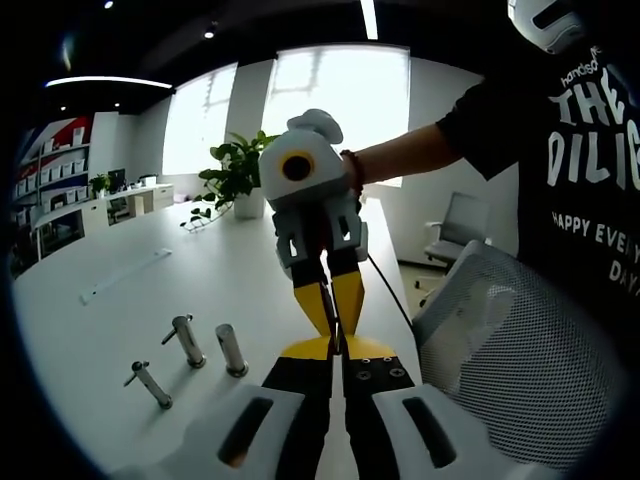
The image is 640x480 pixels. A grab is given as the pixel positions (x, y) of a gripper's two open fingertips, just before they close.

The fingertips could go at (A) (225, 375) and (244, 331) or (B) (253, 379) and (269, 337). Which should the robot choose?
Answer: A

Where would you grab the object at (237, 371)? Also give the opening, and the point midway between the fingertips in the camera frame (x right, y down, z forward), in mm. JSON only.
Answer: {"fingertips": [[211, 341], [251, 359]], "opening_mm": 53, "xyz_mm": [-107, 111, 183]}

